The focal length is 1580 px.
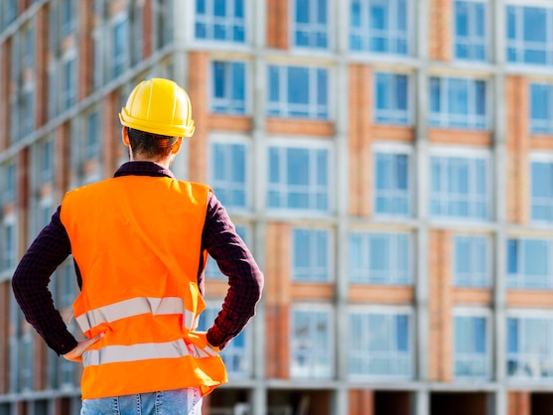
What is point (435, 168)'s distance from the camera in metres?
49.3

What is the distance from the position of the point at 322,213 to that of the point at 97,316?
42.6 m

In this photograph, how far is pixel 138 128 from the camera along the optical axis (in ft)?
18.1

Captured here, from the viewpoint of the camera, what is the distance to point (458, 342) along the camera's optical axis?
161 ft

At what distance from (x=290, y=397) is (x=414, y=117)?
379 inches

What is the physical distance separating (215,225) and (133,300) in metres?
0.38

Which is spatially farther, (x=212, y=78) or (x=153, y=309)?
(x=212, y=78)

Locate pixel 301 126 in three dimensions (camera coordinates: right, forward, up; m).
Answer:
(0.75, 47.91, 2.46)

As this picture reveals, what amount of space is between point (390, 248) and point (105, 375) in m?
43.8

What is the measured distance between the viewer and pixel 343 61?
48.3 metres

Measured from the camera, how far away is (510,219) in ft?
163

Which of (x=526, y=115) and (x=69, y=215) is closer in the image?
(x=69, y=215)

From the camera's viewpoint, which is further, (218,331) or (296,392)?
(296,392)

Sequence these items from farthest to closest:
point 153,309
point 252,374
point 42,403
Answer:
point 42,403 > point 252,374 > point 153,309

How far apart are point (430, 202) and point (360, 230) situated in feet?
8.29

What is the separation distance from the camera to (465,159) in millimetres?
49767

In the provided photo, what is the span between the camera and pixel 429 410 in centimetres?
5154

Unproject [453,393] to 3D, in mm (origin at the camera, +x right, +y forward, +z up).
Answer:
(5772, 51547, -6080)

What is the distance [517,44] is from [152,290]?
46595mm

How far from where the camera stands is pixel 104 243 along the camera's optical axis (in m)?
5.34

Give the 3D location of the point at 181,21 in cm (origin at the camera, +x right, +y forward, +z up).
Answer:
(-284, 4698, 555)

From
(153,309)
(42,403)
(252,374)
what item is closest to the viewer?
(153,309)

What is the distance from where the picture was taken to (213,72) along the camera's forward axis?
47612 millimetres
